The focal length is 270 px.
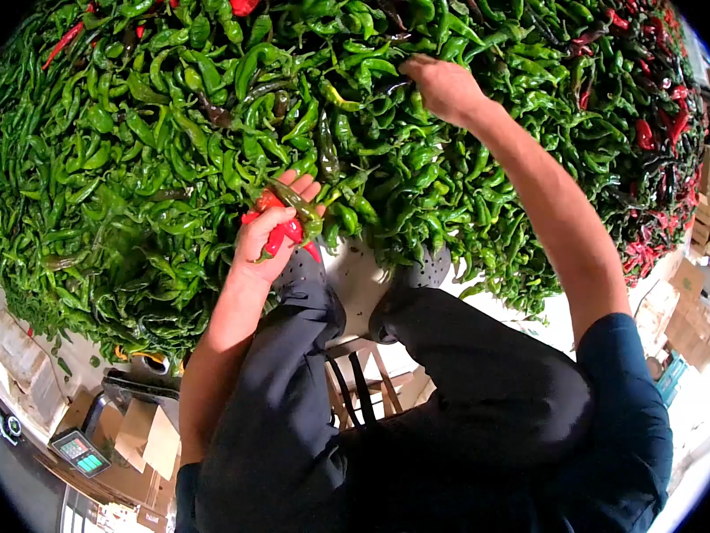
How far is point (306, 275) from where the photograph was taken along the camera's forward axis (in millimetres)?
487

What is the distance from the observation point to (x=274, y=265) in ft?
1.193

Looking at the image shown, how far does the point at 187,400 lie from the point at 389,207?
0.420 metres

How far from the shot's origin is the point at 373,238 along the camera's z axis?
49.6cm

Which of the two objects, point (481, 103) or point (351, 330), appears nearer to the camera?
point (481, 103)

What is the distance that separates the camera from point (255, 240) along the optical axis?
322 millimetres

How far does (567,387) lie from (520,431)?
2.17 inches

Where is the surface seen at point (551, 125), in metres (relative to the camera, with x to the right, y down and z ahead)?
(0.369, -0.266, 0.360)

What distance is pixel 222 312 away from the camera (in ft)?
1.041

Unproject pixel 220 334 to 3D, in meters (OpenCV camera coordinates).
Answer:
(-0.171, 0.087, 0.310)

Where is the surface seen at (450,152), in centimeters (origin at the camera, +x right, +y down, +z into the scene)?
(18.1, -21.6, 46.4)

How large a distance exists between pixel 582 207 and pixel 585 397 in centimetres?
19.2

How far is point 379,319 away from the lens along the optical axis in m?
0.570

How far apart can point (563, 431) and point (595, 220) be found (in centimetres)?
21.5

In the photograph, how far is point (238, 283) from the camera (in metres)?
0.329

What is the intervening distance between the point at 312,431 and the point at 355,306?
0.404 metres

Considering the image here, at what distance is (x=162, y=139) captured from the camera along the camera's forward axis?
0.313 m

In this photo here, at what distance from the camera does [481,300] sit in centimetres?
65.4

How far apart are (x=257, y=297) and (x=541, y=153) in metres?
0.395
